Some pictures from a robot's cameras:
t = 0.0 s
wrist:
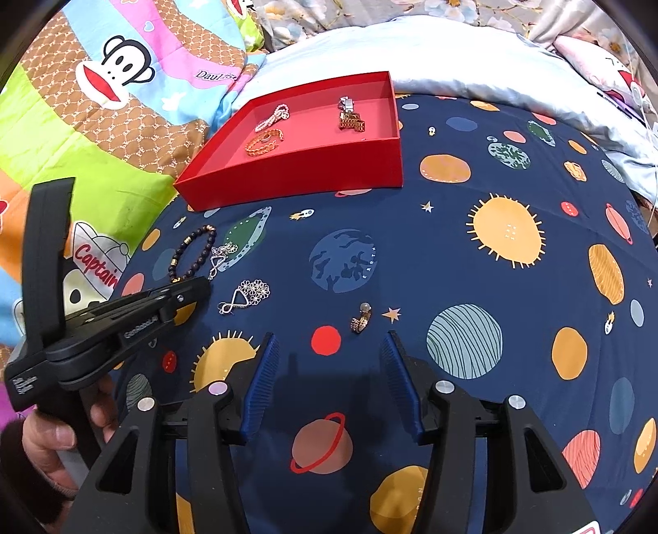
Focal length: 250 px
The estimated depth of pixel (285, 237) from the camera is 8.3 in.
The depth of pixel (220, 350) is 6.8 in.
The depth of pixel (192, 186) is 9.2 in.
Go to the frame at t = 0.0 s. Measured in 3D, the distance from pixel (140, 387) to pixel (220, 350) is 4.1 in.
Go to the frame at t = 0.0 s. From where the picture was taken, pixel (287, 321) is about 6.8 in away.
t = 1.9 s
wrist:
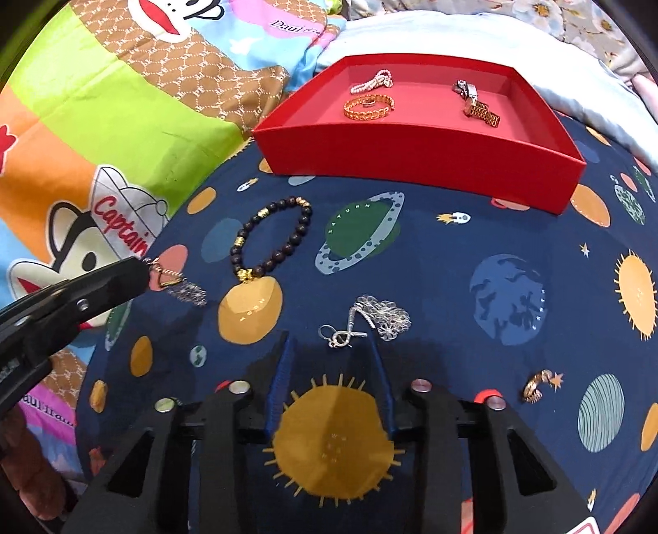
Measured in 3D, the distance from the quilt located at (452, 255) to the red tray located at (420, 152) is 2.7 in.
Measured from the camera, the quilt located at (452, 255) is 5.4 in away.
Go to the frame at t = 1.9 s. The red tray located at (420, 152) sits 5.6 in from the camera.
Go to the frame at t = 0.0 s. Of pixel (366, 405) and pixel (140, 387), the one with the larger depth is pixel (140, 387).
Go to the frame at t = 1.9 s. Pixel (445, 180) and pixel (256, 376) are 6.3 in apart.
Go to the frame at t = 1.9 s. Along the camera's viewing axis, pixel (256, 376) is 3.2 in out.
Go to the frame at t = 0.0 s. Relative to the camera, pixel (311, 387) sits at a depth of 5.8 in.
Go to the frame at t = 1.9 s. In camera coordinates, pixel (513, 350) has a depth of 4.0 in.
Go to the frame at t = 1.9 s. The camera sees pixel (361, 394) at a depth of 4.5 in.
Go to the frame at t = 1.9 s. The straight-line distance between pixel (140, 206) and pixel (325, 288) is 8.7 in.
